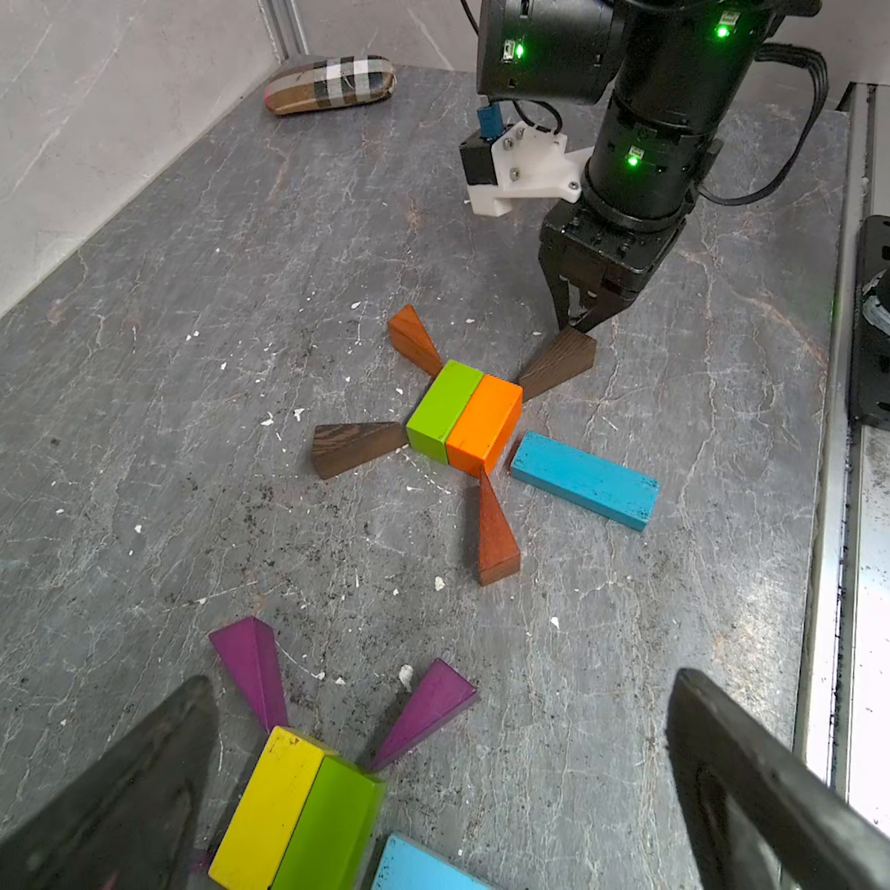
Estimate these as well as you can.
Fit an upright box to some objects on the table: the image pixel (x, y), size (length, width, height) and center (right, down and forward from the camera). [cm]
1. orange block: [475, 444]; [6.3, 3.2, 2.8]; [2.9, -0.9, 34.2] cm
2. green block: [429, 429]; [6.2, 2.8, 2.9]; [0.1, -2.0, 35.2] cm

